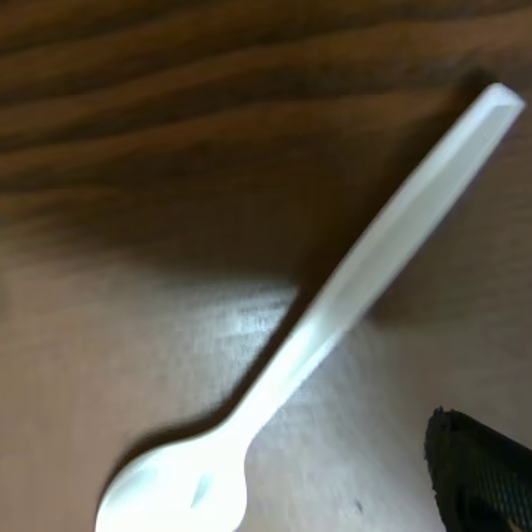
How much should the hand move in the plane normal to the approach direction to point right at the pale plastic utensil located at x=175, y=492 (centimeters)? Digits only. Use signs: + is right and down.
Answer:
[-0.6, 4.9]
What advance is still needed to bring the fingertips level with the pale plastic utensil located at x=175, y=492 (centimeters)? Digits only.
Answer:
2.6
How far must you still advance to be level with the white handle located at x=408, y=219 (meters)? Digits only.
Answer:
0.034
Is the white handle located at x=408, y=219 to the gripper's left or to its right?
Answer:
right
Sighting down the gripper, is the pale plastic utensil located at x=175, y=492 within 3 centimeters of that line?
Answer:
No
